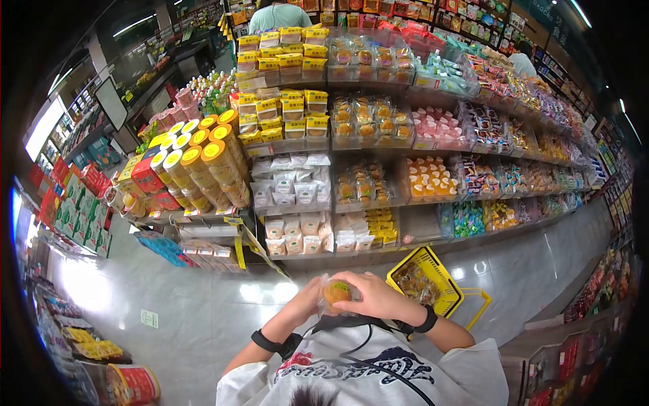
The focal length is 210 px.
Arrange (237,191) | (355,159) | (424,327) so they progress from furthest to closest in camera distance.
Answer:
(355,159)
(237,191)
(424,327)

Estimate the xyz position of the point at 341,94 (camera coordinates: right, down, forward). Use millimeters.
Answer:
(37, -440, 724)

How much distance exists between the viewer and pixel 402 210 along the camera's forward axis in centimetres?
107.9

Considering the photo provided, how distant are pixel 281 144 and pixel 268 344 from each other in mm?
583

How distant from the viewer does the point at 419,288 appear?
106.6cm

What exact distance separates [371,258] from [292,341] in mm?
998

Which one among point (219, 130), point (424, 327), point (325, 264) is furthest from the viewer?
point (325, 264)

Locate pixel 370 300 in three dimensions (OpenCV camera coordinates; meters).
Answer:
(0.066, 0.158, 0.324)

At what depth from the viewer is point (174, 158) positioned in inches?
19.79

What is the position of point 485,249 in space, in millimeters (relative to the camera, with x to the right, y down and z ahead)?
(1409, 380, 1488)

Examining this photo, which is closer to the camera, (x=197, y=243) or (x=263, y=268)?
(x=197, y=243)

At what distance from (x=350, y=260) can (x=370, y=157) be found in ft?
2.221

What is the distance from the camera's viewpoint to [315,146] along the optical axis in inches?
27.44

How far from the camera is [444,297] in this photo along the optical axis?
3.293 feet

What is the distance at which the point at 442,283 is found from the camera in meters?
1.003

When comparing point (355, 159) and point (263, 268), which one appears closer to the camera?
point (355, 159)

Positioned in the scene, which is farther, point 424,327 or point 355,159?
point 355,159

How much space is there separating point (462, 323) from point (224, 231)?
1707 millimetres

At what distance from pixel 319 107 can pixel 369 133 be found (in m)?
0.183

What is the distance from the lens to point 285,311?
354mm

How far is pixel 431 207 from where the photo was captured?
1.032 metres

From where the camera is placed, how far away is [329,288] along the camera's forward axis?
1.208ft

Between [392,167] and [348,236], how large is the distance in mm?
374
